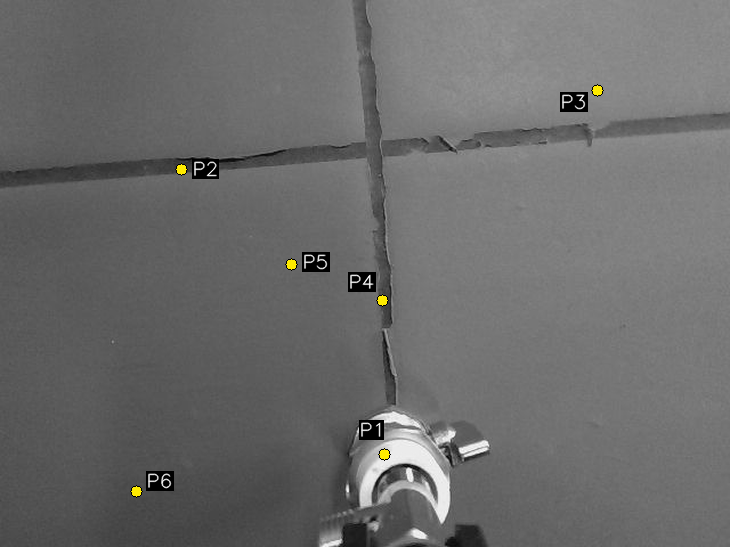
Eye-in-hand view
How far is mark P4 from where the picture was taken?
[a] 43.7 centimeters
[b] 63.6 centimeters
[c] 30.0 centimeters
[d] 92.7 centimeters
c
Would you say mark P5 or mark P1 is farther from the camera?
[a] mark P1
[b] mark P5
b
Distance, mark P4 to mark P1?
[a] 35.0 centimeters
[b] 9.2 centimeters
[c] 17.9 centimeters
b
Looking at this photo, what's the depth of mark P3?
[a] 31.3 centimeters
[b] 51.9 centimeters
a
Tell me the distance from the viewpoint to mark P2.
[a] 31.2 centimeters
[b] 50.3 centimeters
a
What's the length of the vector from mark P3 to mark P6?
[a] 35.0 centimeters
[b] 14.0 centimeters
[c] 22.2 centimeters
a
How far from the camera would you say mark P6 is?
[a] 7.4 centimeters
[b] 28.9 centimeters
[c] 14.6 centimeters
b
